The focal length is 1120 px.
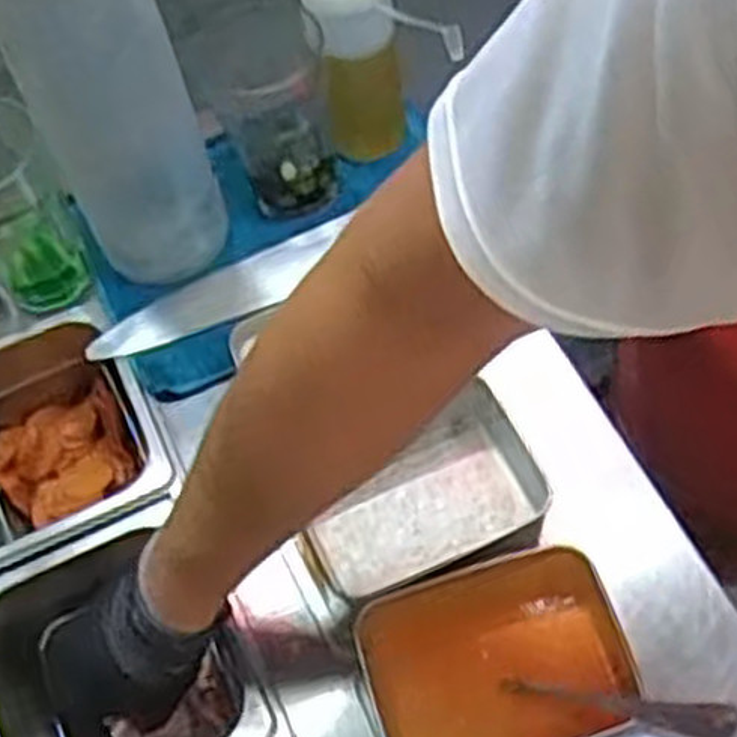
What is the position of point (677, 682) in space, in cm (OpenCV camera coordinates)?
(17.4, 17.6, 62.0)

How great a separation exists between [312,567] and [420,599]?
8.4 centimetres

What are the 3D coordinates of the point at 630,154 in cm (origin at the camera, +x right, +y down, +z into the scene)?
(7.2, -5.9, 31.2)

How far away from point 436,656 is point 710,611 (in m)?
0.162

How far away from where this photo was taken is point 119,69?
2.279 ft

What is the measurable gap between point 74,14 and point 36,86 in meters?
0.061

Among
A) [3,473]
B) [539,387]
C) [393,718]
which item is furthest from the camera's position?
[3,473]

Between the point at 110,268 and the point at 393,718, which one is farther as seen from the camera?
the point at 110,268

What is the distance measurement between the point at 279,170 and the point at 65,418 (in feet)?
0.787

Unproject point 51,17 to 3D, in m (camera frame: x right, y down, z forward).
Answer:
(-0.174, -0.192, 0.630)

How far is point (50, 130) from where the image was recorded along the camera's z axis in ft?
2.339

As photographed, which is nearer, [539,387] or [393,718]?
[393,718]

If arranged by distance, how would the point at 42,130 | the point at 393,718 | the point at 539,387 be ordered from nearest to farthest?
the point at 393,718 → the point at 539,387 → the point at 42,130

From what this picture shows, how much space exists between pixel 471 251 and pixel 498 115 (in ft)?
0.155

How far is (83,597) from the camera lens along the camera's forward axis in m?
0.715

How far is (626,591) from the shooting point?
0.636 m

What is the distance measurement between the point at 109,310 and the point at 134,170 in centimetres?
10.0

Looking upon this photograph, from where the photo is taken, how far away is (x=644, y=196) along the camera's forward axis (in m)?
0.321

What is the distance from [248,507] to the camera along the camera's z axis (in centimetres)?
51.9

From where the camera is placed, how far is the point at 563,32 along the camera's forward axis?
31.2 centimetres

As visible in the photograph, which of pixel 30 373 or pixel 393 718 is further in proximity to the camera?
pixel 30 373

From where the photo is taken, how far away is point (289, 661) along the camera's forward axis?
664 mm

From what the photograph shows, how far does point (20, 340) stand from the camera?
79.8 cm
